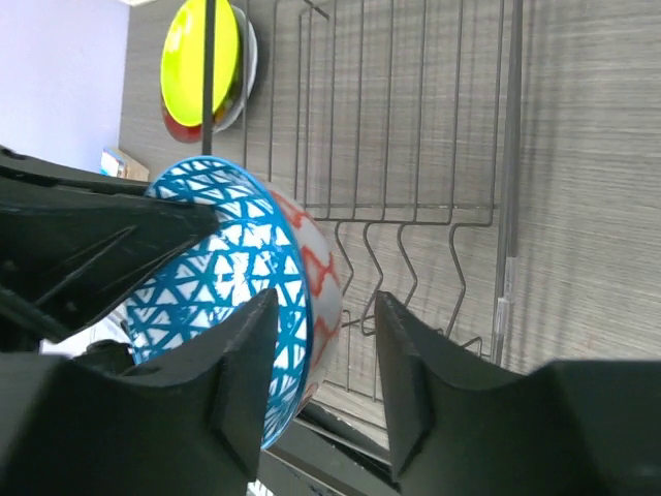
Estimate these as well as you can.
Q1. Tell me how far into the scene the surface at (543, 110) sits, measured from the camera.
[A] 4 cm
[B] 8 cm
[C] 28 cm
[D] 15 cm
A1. C

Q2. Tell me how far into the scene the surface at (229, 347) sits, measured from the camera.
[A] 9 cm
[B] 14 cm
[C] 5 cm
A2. A

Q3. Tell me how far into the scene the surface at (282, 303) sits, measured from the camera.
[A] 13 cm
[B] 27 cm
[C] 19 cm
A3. C

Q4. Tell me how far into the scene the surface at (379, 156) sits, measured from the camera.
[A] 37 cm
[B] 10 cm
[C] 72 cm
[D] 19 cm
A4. A

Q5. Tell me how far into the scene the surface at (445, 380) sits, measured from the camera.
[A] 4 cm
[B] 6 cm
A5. B

